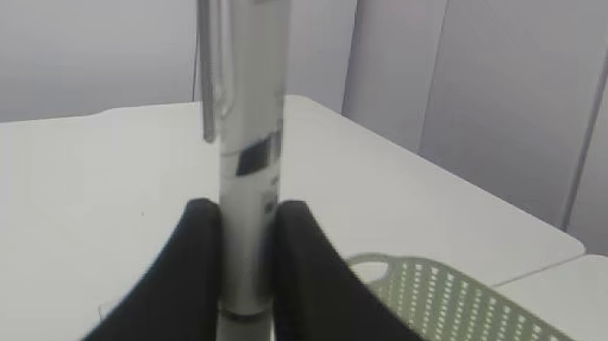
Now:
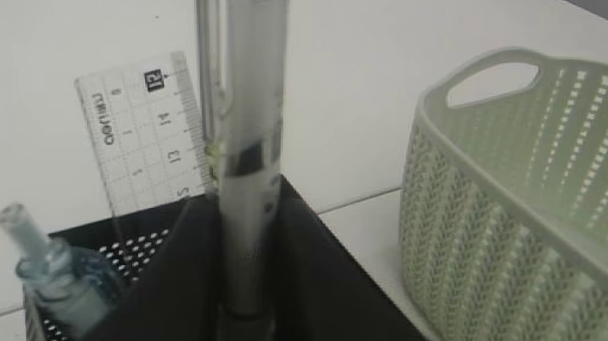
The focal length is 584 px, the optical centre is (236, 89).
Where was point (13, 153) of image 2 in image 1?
[37, 334]
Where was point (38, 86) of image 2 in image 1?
[53, 279]
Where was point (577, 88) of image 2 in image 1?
[418, 276]
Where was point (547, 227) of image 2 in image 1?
out of view
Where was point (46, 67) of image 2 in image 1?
[59, 263]
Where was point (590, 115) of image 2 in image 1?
[429, 295]
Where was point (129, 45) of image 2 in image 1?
[120, 241]
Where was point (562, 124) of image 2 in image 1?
[413, 301]
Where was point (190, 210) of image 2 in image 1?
on the gripper
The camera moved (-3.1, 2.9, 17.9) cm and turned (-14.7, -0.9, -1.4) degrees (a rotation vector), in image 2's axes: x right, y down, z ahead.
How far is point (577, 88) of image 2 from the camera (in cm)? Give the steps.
Match in image 1: (418, 276)
Lens distortion: small
Corrected for the turn = (418, 276) rotated by (14.7, 0.9, 1.4) degrees = (417, 125)
Shift in x = 417 - 577 = -160 px
Pixels from centre = 417 - 236 = 181 px
Depth = (focal length × move right - pixels from centre × move ahead) / shift = (584 × (-3.1) - 181 × 17.9) / (-160) = (-1810.4 - 3239.9) / (-160) = -5050.3 / (-160) = 31.6 cm
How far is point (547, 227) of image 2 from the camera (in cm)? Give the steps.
Match in image 1: out of view, so can't triangulate
Estimated depth ≈ 19.1 cm
